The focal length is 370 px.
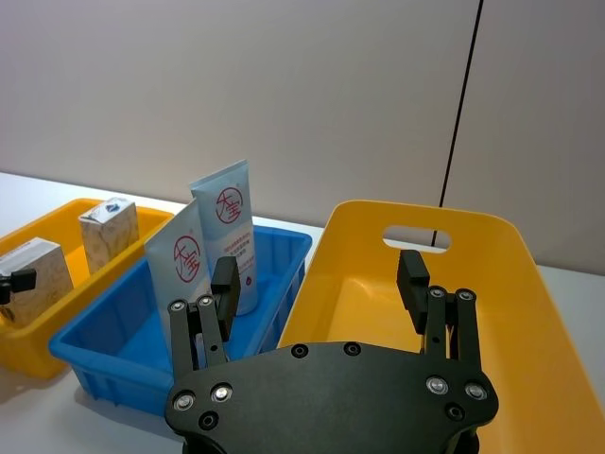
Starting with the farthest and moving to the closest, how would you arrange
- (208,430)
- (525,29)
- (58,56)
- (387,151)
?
(58,56), (387,151), (525,29), (208,430)

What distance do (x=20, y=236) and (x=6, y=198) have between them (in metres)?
0.335

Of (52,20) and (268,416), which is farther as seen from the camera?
(52,20)

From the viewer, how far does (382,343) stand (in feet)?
1.302

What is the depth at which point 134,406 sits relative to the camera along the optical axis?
33.2 cm

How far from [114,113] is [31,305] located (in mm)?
370

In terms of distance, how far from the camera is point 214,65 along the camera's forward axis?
1.688ft

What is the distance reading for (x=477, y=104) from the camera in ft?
1.426

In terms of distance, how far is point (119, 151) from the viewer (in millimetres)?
657

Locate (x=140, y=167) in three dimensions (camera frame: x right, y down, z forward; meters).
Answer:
(-0.294, -0.103, 0.664)

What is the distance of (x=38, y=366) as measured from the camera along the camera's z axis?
0.344m

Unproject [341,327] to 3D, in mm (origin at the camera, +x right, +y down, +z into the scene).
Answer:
(42, 114, 412)

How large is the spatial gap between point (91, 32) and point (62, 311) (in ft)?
1.415

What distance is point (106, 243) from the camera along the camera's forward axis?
1.417ft

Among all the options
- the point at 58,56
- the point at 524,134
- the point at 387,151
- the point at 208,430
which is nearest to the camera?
the point at 208,430

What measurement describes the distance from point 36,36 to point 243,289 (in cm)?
53.6

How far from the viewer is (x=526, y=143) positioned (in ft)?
1.447

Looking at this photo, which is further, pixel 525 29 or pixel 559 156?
pixel 559 156

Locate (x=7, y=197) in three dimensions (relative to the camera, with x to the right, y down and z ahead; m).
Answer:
(-0.551, -0.052, 0.682)

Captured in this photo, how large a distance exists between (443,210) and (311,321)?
179 mm

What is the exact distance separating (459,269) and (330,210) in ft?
0.756

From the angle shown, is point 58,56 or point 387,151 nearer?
point 387,151

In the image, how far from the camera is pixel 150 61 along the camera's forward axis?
21.33 inches
